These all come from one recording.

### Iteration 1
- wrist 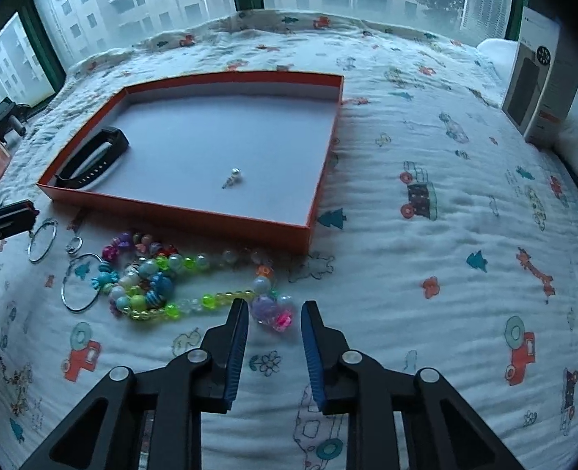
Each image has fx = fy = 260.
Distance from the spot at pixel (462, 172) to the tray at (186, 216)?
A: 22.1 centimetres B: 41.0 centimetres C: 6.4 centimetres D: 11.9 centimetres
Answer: A
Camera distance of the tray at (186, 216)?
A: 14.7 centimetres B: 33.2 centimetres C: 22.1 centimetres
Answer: A
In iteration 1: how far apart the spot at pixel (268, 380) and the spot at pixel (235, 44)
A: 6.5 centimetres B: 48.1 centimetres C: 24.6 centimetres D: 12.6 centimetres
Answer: B
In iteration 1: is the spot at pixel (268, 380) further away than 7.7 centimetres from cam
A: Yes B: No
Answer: A

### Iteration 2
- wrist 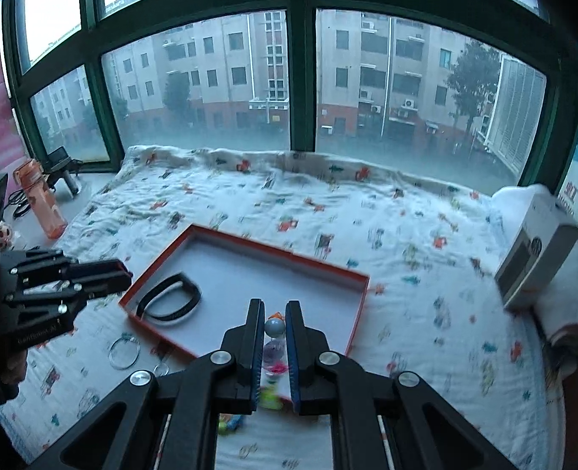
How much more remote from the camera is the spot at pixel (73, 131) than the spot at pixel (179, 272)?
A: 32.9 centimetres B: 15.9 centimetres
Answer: A
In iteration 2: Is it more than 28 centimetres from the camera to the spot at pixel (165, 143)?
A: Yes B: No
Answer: A
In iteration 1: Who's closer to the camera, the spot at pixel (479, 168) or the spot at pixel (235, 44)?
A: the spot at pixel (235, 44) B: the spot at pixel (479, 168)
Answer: B
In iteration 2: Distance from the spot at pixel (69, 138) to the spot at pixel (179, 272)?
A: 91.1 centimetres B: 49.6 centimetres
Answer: A
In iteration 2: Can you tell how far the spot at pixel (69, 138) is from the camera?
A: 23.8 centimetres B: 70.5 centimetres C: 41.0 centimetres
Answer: B
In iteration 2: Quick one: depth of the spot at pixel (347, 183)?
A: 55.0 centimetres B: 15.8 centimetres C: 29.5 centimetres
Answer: A
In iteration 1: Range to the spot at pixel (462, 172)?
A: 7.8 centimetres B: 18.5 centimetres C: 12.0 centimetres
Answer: B
